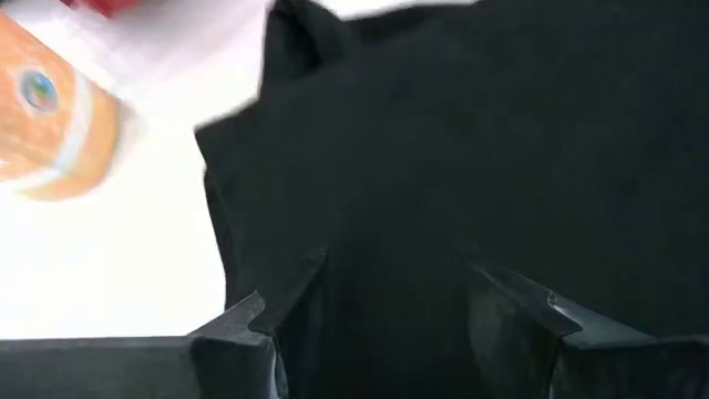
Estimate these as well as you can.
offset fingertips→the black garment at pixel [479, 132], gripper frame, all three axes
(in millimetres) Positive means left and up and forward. (-54, +26, +95)
